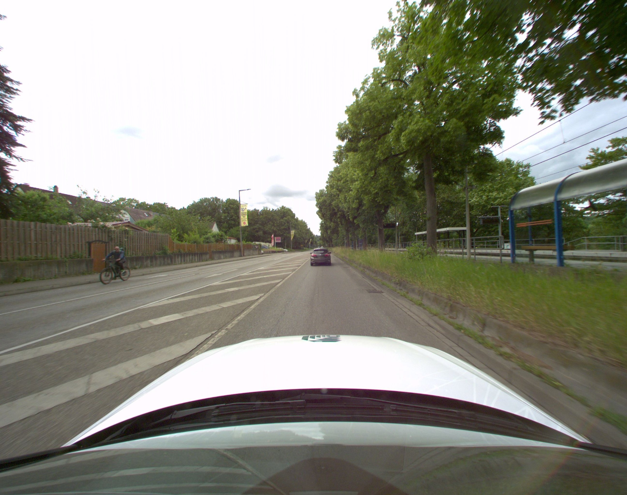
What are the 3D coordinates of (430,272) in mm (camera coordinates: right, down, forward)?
(3243, 763, 6736)

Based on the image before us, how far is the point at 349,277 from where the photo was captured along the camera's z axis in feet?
38.0

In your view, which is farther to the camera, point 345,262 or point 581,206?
point 581,206

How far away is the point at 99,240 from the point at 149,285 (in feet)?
26.8

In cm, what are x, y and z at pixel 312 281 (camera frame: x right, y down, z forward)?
(-26, 157, 1066)

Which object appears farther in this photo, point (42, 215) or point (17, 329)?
point (42, 215)

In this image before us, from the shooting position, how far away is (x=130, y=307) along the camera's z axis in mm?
6171

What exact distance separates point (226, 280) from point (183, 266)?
11027 millimetres

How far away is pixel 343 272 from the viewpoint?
1434 centimetres

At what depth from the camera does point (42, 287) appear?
9.20 meters

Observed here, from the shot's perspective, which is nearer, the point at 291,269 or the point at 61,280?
the point at 61,280

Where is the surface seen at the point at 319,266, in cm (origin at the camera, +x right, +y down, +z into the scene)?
(17, 164, 1879)

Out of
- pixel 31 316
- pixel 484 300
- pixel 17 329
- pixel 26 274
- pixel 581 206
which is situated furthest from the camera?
pixel 581 206

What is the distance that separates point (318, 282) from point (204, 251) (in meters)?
22.0

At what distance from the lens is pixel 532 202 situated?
22.8 feet

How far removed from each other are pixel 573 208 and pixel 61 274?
148ft

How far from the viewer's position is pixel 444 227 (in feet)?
118

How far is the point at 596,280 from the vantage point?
3302 millimetres

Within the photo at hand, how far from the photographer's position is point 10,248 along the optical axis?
34.5ft

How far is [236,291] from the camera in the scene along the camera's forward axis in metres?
8.31

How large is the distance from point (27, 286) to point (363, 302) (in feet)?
44.6

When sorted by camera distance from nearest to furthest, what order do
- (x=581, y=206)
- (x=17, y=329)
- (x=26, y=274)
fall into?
(x=17, y=329)
(x=26, y=274)
(x=581, y=206)

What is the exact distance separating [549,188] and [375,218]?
12447 millimetres
